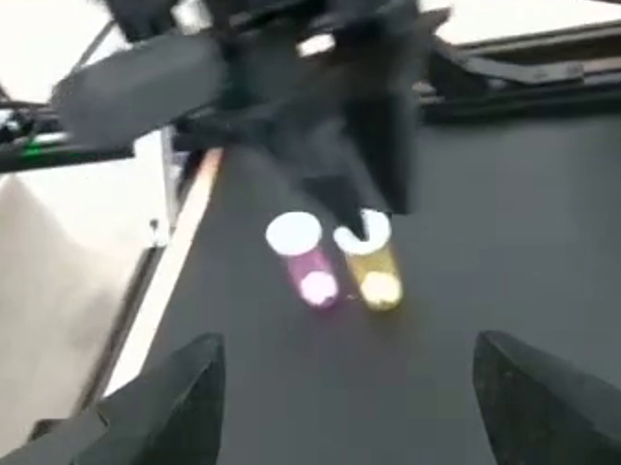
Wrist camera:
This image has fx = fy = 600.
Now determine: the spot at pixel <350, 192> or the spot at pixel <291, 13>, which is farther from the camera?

spot at pixel <350, 192>

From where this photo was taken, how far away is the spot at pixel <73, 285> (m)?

1.76

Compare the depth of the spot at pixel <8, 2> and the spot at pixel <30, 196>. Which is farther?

spot at pixel <8, 2>

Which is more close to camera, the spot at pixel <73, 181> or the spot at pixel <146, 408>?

spot at pixel <146, 408>

